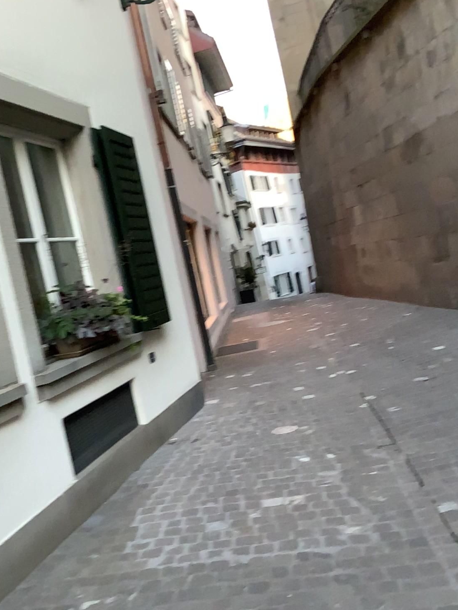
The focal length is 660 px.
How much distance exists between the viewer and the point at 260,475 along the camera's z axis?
404 centimetres

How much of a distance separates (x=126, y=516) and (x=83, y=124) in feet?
9.24

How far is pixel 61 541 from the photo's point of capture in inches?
137

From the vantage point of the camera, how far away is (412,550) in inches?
112

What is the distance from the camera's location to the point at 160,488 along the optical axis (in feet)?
13.3

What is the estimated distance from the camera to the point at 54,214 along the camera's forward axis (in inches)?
176

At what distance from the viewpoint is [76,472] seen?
3.91 metres

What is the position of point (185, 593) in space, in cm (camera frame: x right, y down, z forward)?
(-18, 120, 274)

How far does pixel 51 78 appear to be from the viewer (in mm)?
4492

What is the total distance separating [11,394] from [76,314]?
93cm

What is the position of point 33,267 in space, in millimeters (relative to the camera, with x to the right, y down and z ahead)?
(-1241, -237, 4170)

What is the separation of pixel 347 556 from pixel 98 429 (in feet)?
6.63

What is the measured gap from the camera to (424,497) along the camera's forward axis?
3353 millimetres

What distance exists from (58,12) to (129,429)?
3.10 meters

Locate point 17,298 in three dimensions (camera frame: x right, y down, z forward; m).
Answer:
(-1.20, -0.04, 3.75)

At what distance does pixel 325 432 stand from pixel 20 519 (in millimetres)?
2249

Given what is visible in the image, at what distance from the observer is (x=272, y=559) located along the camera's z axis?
294 cm
